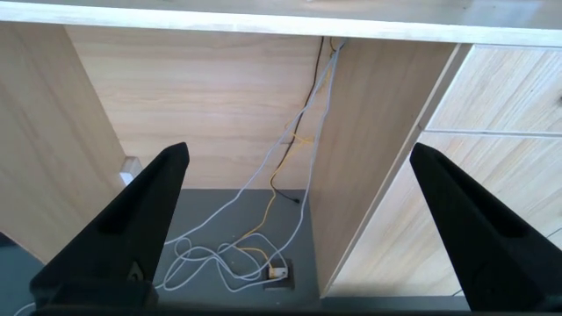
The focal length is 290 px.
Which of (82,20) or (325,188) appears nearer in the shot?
(82,20)

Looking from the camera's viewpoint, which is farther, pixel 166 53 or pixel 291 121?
pixel 291 121

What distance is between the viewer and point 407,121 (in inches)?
18.92

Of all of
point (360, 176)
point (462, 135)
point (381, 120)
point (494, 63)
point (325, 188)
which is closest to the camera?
point (494, 63)

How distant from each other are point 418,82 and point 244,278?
3.084ft

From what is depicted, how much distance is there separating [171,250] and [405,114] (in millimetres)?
1030

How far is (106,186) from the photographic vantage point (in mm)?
1039

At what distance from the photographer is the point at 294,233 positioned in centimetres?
124.6

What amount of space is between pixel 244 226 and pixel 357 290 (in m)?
0.513

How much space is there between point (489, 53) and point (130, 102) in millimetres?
1002

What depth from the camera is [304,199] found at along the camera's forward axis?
133.9 cm

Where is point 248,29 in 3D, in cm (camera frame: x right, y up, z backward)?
(-3.7, 15.3, -31.9)

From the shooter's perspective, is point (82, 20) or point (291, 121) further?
point (291, 121)

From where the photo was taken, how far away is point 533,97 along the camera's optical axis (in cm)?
40.7

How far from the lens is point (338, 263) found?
0.866 metres

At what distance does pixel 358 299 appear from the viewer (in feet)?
3.367

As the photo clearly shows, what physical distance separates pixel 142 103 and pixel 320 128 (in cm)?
62.9

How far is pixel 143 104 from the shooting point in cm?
100.6

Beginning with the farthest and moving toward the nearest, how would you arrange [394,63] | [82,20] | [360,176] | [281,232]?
[281,232], [360,176], [394,63], [82,20]

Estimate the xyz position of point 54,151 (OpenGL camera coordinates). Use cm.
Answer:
(-60.8, 5.2, -79.0)

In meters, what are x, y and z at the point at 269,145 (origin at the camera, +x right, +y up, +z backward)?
(-0.051, 0.096, -1.163)

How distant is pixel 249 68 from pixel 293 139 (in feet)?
1.084

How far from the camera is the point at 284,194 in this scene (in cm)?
135.3
